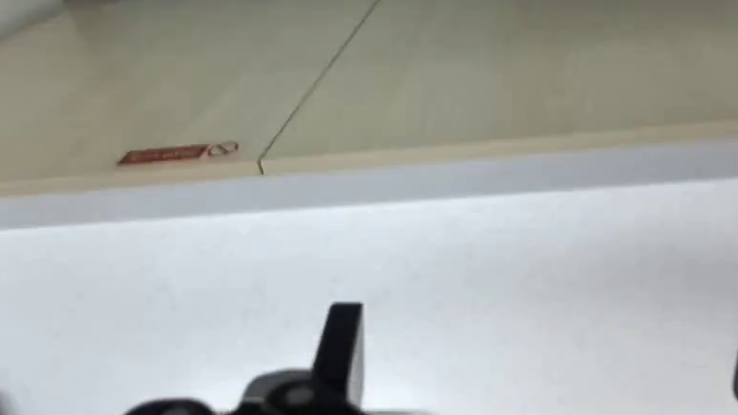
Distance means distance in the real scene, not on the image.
How far does the point at (690, 290) sit from the point at (152, 12)? Answer: About 35.9 inches.
Kindly provide the distance between the point at (199, 115) and the point at (174, 288). Answer: About 8.3 inches.
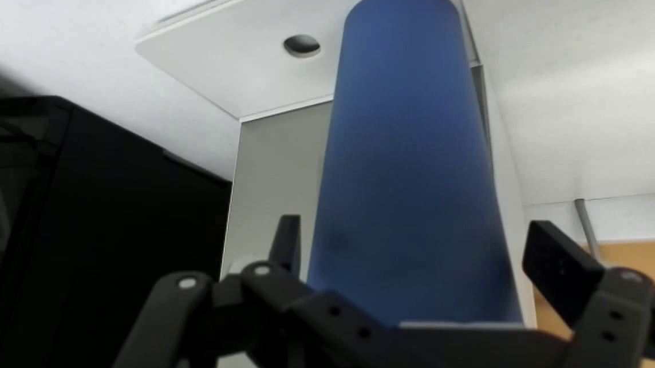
How far does the point at (134, 53) sit from the point at (358, 220)? Answer: About 8.7 inches.
Kindly provide the distance between the point at (231, 52) and the point at (362, 362). Answer: About 8.2 inches.
